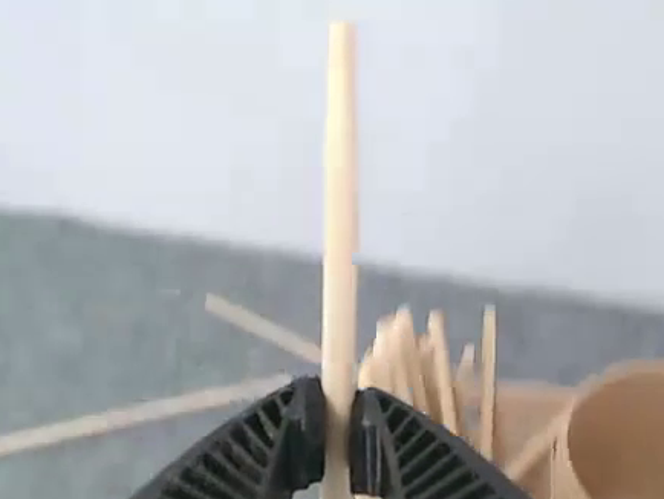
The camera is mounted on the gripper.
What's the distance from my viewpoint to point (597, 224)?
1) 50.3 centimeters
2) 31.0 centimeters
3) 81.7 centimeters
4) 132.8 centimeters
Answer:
1
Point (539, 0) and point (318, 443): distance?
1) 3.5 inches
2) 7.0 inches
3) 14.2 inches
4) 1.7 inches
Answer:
3
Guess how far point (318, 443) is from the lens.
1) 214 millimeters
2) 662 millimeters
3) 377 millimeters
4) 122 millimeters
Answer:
4
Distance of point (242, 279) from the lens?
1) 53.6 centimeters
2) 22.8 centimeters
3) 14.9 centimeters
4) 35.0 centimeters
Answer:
1
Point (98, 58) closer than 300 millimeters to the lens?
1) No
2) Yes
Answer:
1
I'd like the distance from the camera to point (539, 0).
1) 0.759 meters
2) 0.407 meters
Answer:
2
